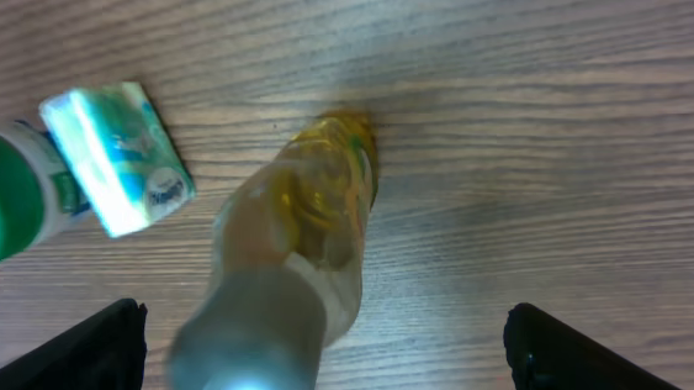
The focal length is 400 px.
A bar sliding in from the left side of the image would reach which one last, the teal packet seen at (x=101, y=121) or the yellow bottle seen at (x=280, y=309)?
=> the yellow bottle
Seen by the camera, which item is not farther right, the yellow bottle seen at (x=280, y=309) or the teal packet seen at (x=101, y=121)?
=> the teal packet
